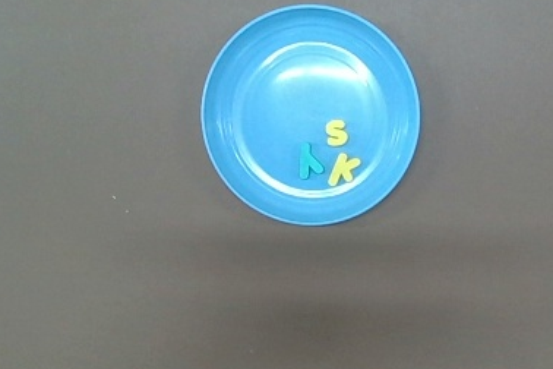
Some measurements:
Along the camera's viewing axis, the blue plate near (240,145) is 0.529 metres out.
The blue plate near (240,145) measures 0.198 metres across.
